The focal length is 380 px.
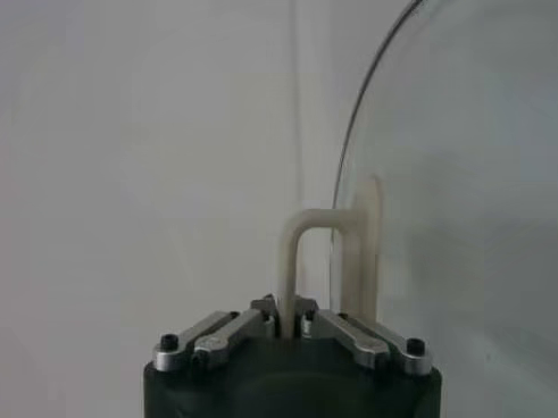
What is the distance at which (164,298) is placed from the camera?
1.682 ft

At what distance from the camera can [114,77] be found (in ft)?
1.61

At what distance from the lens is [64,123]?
0.48m

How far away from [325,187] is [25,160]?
0.39 meters

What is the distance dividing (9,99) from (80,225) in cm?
18.6

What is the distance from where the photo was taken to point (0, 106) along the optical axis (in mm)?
471

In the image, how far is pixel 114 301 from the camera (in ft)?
1.65

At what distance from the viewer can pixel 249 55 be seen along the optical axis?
513 millimetres

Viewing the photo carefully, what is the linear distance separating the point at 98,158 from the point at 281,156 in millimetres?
247

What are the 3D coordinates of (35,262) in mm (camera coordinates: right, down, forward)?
(-325, 72, 486)

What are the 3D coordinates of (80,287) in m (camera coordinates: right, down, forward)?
(-0.270, 0.107, 0.495)

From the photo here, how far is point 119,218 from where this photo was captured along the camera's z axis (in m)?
0.50

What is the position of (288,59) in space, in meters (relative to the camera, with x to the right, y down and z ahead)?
(0.012, -0.207, 0.519)

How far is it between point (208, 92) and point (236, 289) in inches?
10.83

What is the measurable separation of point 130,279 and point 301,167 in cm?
28.2

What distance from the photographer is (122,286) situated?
0.50m

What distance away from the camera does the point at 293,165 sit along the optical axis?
528mm

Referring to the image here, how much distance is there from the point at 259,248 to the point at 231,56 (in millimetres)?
268
